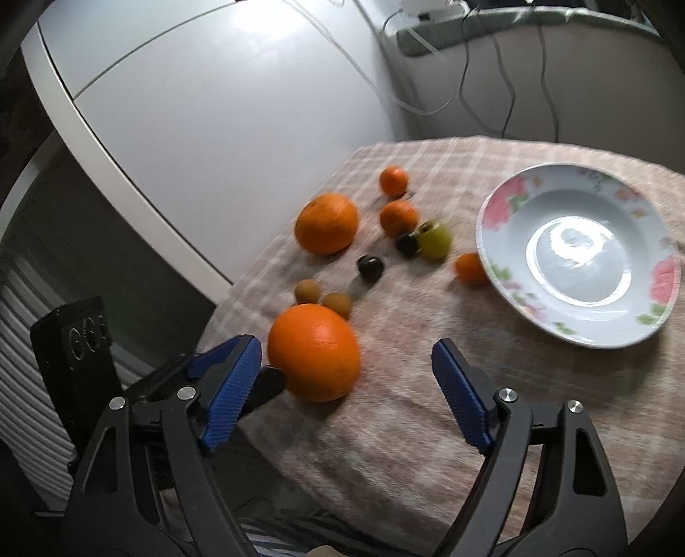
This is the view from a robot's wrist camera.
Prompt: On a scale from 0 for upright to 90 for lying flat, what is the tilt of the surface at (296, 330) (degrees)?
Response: 77

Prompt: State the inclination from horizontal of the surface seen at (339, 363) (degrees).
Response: 64

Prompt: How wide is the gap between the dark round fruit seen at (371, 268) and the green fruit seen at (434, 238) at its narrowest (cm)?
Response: 3.5

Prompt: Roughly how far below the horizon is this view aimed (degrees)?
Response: 40

